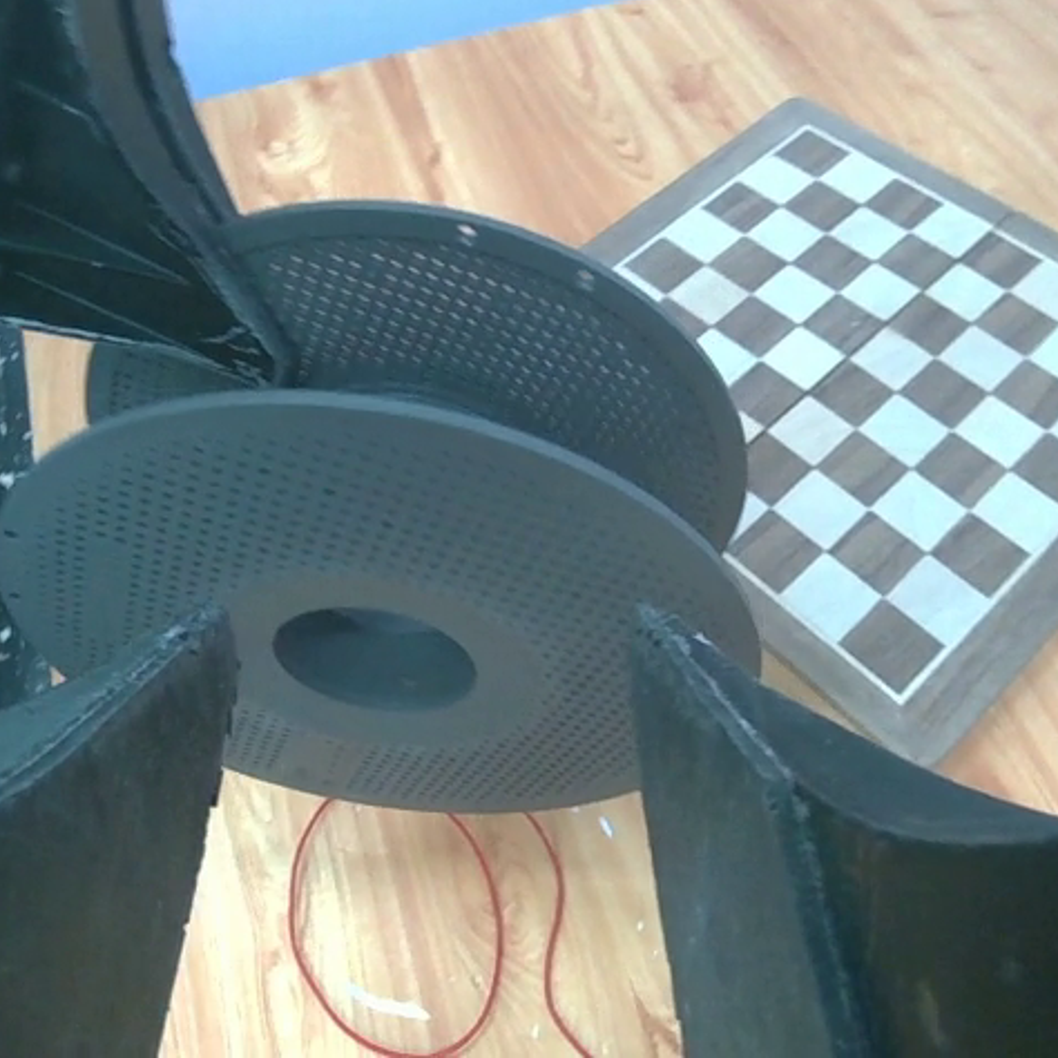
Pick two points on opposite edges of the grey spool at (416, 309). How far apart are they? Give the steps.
Actual size ≈ 14.0 cm
Edge pixels: (227, 237), (741, 435)
Apparent size = √((741 − 227)² + (435 − 237)²) = 551 px
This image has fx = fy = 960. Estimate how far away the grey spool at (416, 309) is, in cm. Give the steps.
Distance from the camera = focal length × actual size / apparent size = 960 × 14.0 / 551 = 24.4 cm
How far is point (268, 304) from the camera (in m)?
0.241
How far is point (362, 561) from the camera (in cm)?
21.2
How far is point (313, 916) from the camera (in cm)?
37.0
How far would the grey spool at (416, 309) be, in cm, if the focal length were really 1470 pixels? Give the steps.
Distance from the camera = focal length × actual size / apparent size = 1470 × 14.0 / 551 = 37.4 cm
